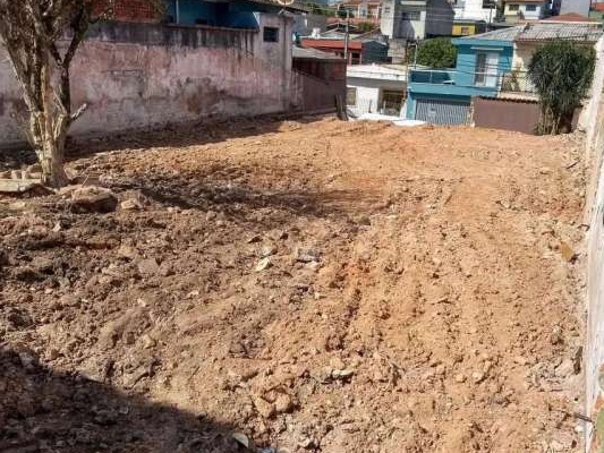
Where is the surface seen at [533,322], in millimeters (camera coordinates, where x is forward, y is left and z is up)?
(4234, -1767, -731)

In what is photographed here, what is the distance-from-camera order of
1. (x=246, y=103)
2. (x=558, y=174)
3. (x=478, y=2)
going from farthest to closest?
(x=478, y=2)
(x=246, y=103)
(x=558, y=174)

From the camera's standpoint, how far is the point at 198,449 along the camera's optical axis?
2.99m

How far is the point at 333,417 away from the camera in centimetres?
327

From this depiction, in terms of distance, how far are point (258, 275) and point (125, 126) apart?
7.95m

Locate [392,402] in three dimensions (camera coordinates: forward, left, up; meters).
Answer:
(3.38, -0.55, -1.06)

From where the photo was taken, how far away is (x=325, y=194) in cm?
755

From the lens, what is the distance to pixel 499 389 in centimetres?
351

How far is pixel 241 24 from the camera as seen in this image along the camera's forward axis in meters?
15.7

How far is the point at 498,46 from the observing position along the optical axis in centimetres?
2604

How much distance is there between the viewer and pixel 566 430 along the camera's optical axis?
314 cm

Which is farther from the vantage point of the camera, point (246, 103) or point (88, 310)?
point (246, 103)

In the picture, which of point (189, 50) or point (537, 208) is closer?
point (537, 208)

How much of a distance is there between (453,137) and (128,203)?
8.44m

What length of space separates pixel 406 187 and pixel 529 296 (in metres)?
3.55

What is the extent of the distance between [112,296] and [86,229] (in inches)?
42.9

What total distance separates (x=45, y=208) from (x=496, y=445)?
4.50 metres

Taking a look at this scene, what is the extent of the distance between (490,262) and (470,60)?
79.5 feet

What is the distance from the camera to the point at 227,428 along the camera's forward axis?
3.17 metres

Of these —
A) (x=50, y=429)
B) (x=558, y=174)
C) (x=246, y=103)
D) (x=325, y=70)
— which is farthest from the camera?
(x=325, y=70)

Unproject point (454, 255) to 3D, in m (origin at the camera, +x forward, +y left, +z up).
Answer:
(5.42, -1.49, -0.28)

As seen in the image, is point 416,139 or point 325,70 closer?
point 416,139

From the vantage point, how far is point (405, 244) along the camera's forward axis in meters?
5.76
